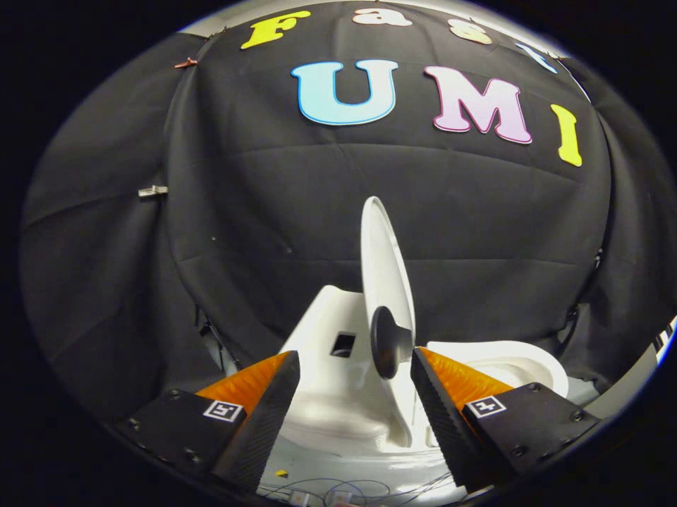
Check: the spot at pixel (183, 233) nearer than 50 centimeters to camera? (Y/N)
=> N
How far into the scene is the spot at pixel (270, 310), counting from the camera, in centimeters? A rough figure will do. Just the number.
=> 86
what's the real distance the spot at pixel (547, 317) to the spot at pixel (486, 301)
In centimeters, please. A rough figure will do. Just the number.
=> 45
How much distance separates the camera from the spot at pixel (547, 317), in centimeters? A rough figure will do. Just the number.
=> 71
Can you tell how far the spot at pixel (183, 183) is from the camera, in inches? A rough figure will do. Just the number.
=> 26
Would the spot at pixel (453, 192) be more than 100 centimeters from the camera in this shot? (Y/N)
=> N
